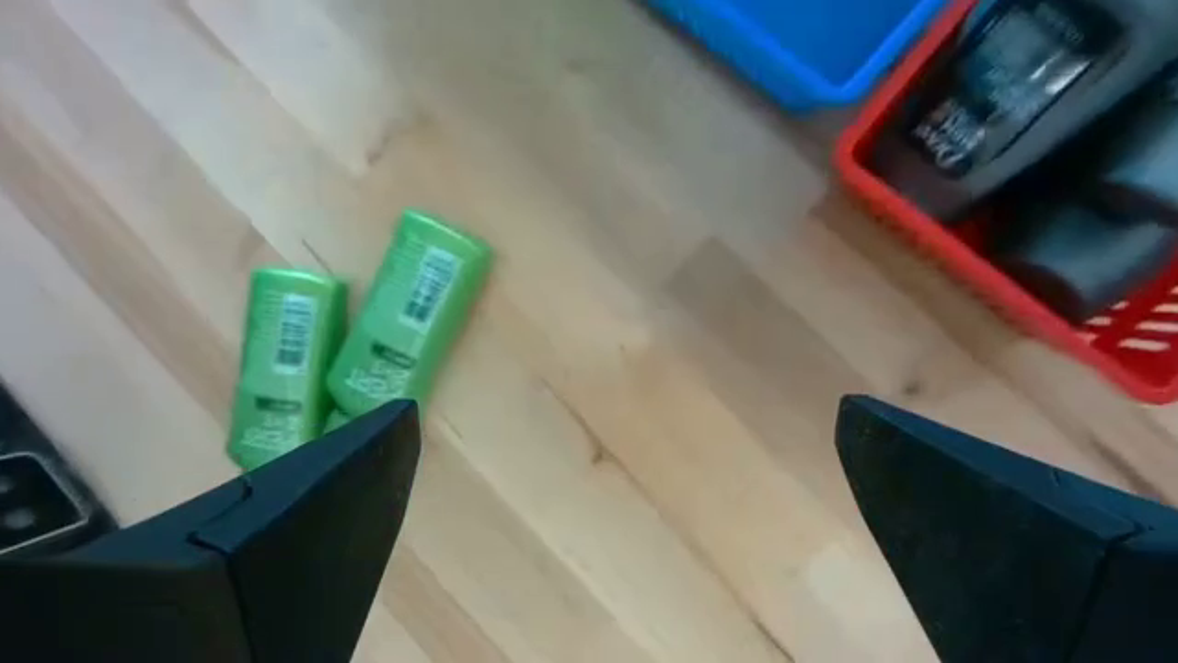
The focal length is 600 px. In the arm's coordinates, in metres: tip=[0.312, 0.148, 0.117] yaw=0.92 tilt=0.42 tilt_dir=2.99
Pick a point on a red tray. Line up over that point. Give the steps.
Red tray: at (996, 277)
Spot straight below the gripper: (681, 378)
Error right in the image ≈ 0.089 m
Error up in the image ≈ 0.034 m
Image right, in the arm's axes = (cos(yaw), sin(yaw)) = (cos(0.92), sin(0.92)) = (0.606, 0.796)
Image up, in the arm's axes = (-sin(yaw), cos(yaw)) = (-0.796, 0.606)
Move = error right · image right + error up · image up = 0.089 · (0.606, 0.796) + 0.034 · (-0.796, 0.606) = (0.027, 0.091) m
Target = tip + move = (0.312, 0.148) + (0.027, 0.091) = (0.339, 0.239) m
Length of the move = √(0.027² + 0.091²) = 0.095 m
Already lined up (within 0.02 m)? 0.095 ≥ 0.02, so no
